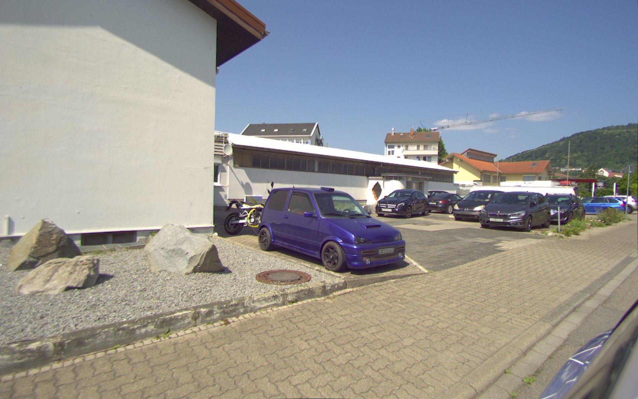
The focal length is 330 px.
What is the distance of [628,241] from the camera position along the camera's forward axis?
10617mm

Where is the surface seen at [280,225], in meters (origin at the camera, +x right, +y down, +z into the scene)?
(-0.71, 0.59, 6.80)

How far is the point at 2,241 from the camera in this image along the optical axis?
5.89m

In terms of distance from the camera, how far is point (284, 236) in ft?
22.1

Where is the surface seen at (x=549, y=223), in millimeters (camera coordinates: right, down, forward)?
(10471, 1216, 14697)

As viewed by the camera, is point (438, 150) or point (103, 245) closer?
point (103, 245)

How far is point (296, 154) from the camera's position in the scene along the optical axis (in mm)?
22187

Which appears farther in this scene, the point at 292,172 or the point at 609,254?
the point at 292,172

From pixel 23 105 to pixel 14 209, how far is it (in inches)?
72.0

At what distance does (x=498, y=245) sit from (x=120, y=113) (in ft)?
31.5

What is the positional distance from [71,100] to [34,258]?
3508 millimetres

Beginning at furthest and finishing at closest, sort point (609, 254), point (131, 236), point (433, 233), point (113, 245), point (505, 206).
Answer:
point (505, 206)
point (433, 233)
point (609, 254)
point (131, 236)
point (113, 245)

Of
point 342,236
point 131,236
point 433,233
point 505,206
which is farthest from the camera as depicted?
point 505,206

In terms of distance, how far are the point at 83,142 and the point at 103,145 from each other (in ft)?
1.15

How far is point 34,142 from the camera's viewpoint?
6.11 meters

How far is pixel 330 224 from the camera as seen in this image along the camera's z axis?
5.71 metres

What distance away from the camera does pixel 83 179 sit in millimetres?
6593

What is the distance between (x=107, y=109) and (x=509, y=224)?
13.7 m

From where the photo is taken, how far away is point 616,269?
674 centimetres

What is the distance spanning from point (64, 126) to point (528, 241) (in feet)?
38.5

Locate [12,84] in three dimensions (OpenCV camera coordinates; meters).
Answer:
(-5.40, -1.90, 5.90)

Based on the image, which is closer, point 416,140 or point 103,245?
point 103,245

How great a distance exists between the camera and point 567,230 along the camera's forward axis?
11.6 metres
